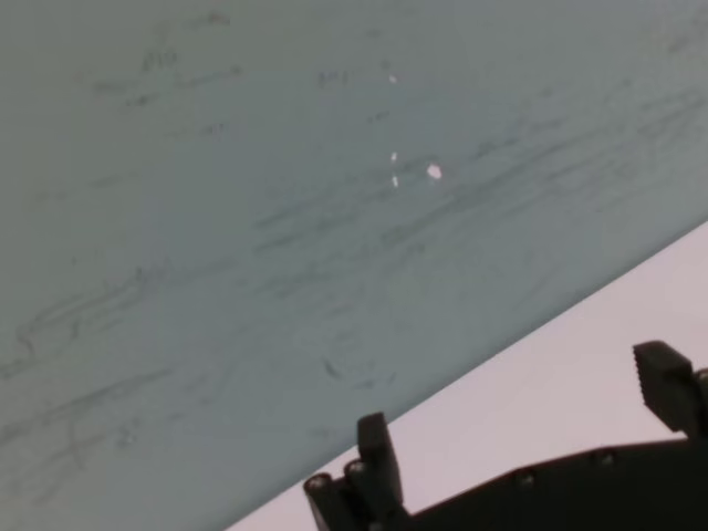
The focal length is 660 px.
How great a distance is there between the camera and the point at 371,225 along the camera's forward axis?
0.374 metres

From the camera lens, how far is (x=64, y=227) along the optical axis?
0.305m

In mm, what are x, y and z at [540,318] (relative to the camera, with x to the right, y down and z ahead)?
(117, 26, 439)

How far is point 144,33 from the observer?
30.9 centimetres

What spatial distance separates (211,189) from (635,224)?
0.298 m

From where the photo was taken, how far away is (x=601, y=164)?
0.445 m

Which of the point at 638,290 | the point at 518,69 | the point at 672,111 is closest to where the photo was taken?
the point at 518,69

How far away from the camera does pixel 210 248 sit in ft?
1.100

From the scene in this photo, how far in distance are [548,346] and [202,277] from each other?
0.695 feet

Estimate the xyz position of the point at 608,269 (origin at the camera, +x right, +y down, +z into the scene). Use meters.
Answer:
(0.170, -0.006, 0.462)

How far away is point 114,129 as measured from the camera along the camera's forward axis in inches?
12.15

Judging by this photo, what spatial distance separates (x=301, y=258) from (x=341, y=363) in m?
0.065

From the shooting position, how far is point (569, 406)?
0.343 metres

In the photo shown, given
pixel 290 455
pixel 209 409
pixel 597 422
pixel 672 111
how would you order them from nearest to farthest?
1. pixel 597 422
2. pixel 209 409
3. pixel 290 455
4. pixel 672 111

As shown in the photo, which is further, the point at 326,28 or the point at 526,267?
the point at 526,267

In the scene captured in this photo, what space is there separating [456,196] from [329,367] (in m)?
0.126

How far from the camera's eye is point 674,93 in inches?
18.41

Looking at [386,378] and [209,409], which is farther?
[386,378]

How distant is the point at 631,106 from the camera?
1.478 feet

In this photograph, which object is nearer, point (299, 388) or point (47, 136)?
point (47, 136)

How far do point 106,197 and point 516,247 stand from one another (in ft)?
0.799

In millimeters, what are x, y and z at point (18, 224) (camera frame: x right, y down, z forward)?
(-152, -24, 296)

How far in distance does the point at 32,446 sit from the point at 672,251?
16.24 inches
